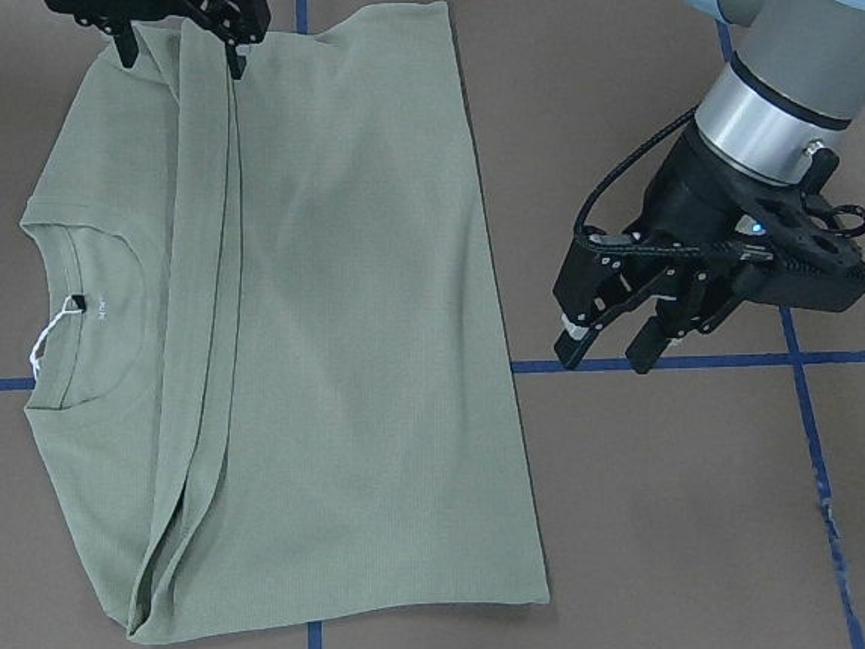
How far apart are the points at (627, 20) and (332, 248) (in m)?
0.374
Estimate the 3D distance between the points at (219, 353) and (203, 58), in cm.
27.4
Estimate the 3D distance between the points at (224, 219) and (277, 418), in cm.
17.8
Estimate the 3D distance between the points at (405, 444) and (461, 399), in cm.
5.8
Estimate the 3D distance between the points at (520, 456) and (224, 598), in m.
0.245
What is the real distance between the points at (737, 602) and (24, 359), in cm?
57.6
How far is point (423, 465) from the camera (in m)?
0.788
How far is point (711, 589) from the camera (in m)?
0.779
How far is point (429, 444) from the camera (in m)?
0.793
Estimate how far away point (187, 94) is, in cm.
92.0
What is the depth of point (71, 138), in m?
0.910
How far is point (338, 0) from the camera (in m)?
0.983
